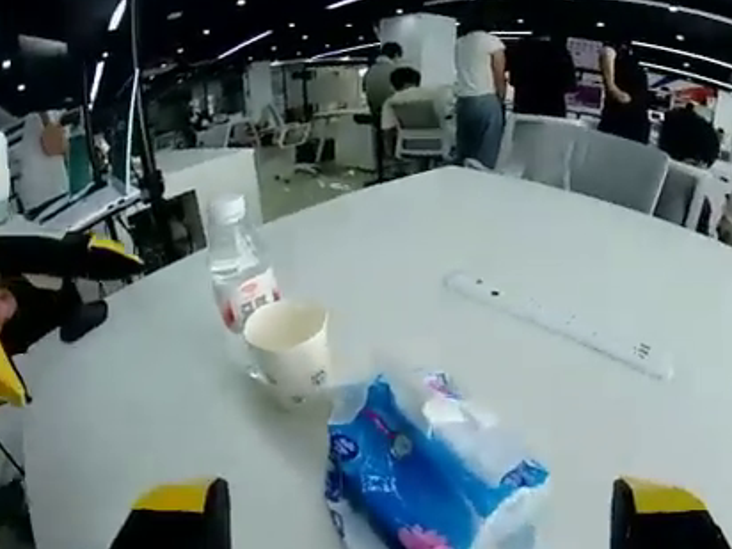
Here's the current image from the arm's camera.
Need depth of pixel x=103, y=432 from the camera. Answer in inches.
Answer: Around 11.9in.
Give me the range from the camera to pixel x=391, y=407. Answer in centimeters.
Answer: Approximately 24.1cm.
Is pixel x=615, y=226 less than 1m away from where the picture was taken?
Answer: Yes.
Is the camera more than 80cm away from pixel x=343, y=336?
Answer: No.
